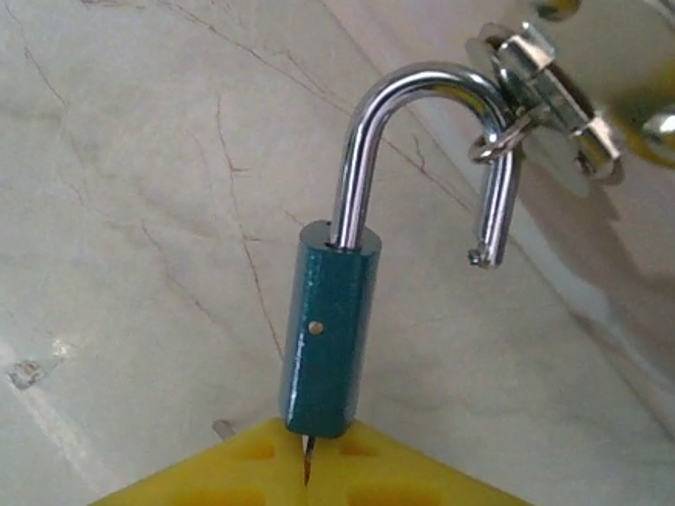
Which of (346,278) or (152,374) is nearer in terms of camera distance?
(346,278)

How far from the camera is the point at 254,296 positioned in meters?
0.126

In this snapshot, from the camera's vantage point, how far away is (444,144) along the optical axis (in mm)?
125

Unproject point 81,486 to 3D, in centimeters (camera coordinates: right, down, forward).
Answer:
(-5.3, 4.8, 12.4)

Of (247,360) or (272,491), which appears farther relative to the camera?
(247,360)

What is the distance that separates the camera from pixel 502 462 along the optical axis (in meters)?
0.128

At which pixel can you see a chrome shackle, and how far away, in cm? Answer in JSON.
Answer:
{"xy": [356, 168], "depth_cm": 7.1}

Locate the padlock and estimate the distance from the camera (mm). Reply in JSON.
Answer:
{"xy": [329, 337], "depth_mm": 73}

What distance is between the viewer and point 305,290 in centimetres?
7.2

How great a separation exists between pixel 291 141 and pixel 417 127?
2.7cm

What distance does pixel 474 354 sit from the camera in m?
0.128

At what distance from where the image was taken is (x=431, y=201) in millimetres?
128

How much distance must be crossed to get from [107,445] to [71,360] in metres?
0.019

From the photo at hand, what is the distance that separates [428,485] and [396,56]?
73 millimetres

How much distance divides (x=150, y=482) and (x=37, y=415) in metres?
0.065

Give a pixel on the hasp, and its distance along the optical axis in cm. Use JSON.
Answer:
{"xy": [603, 84], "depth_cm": 5.5}

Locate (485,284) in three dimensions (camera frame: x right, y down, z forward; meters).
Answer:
(0.030, 0.006, 0.128)

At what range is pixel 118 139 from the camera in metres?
0.125

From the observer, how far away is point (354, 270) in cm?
7.1
